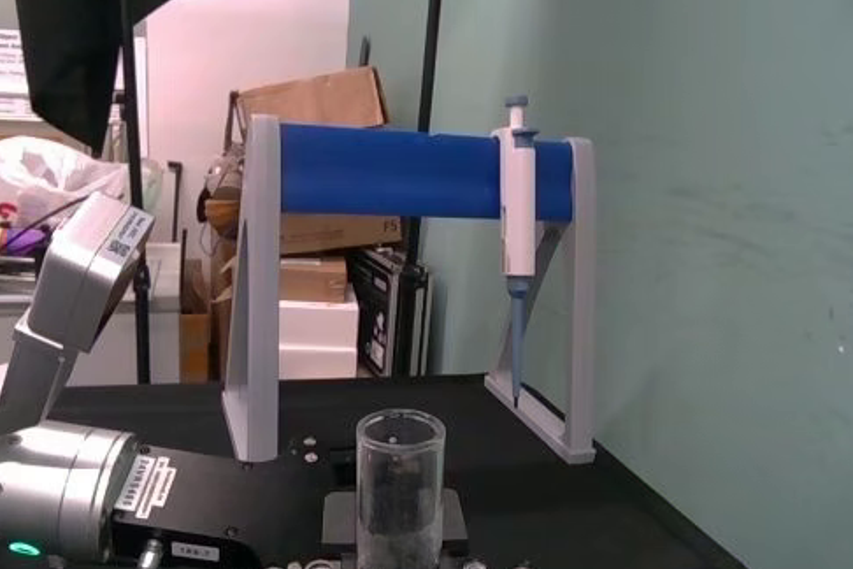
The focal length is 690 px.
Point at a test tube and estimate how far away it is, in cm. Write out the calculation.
Location: (401, 503)
Edge pixels: (357, 532), (441, 532)
Span in the image = 441 - 357 = 84 px
Real span: about 1.8 cm
Depth = focal length * real span / span in the image = 690 * 1.8 / 84 = 14.8 cm
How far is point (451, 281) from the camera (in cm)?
168.6
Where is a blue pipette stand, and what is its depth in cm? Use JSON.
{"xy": [406, 169], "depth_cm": 55.6}
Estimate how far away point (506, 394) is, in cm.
71.5
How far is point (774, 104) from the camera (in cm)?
77.6
